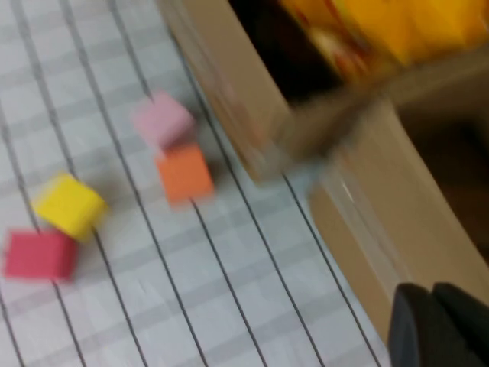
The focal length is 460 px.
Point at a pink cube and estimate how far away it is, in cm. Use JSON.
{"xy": [163, 121], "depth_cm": 35.8}
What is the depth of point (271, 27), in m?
0.386
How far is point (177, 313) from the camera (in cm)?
35.4
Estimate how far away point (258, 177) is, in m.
0.354
